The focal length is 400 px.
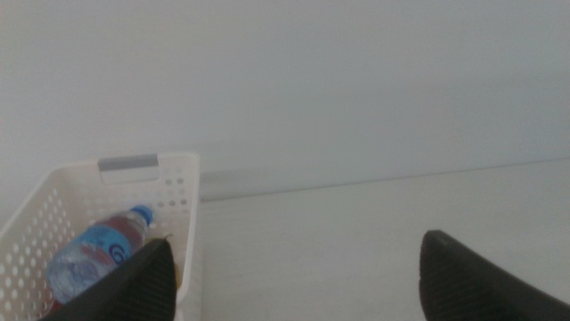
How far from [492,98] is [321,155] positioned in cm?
29.6

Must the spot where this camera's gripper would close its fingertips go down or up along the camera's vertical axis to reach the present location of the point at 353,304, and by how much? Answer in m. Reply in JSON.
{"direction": "down", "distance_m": 0.138}

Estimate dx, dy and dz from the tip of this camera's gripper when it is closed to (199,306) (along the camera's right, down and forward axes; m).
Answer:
(-0.108, 0.138, 0.352)

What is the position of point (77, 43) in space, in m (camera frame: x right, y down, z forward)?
(-0.278, -0.157, 0.533)

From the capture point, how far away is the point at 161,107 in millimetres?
595

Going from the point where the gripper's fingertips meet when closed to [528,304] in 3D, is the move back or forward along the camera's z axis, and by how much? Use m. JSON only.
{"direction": "back", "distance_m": 0.043}

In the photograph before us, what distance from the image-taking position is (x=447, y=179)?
2.326 ft

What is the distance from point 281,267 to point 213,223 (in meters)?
0.152

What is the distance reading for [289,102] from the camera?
62.1cm

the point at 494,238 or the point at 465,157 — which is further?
the point at 465,157

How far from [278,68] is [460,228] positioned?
1.160 feet

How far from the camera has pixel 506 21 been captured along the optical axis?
1.982 ft

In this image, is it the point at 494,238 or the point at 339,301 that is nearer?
the point at 339,301

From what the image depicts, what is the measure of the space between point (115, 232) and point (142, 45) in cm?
25.8

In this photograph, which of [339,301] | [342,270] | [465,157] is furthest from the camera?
[465,157]

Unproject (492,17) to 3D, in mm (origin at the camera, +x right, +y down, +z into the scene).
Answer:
(299, -215, 598)

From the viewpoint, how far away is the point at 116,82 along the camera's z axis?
0.567 metres

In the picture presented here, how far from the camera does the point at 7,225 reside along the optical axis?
0.396m

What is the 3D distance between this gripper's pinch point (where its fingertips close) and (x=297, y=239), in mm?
477

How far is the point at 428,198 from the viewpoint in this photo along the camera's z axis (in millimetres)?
662

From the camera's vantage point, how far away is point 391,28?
0.585 metres

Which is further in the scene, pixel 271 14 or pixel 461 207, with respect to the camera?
pixel 461 207

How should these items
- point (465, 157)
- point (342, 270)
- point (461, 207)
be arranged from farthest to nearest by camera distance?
point (465, 157), point (461, 207), point (342, 270)

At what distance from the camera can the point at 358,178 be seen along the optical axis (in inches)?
28.11

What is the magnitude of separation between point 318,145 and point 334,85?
0.106m

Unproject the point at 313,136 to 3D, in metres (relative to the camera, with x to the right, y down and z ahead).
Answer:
(0.039, -0.042, 0.658)

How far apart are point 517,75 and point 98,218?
666 mm
